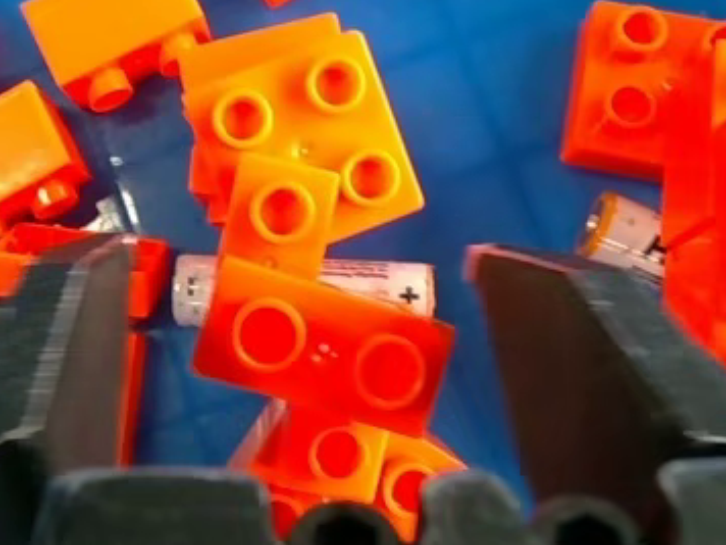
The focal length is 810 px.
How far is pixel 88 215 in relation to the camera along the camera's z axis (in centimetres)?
14.9

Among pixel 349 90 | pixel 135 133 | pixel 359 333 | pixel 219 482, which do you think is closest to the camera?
pixel 219 482

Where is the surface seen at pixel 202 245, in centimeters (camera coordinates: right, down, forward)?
(-3.0, -0.5, 15.0)

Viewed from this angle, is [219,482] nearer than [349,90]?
Yes

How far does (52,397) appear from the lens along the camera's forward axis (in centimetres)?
6.7

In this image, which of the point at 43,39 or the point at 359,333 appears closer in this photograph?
the point at 359,333

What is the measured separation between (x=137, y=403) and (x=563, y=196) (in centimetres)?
8.8

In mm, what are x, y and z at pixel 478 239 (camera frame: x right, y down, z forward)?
(21, -6, 154)

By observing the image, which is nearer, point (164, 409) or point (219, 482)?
point (219, 482)

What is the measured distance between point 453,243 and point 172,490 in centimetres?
10.1

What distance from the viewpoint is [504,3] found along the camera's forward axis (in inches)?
6.30

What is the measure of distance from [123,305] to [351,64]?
5.0cm

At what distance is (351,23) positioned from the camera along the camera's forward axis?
0.518ft

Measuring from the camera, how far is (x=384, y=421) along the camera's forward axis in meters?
0.103

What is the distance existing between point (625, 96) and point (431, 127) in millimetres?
34

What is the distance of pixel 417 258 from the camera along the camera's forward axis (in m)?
0.153

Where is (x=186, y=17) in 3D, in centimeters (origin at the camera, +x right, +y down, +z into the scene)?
(-3.2, -4.6, 14.2)

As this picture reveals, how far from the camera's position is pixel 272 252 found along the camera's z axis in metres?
0.114

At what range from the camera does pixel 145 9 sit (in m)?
0.141

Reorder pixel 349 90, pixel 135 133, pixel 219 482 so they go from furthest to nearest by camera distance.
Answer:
pixel 135 133 > pixel 349 90 > pixel 219 482

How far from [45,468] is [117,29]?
98 millimetres

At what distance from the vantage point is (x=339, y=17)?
6.21 inches

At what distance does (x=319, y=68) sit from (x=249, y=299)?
4.0 cm
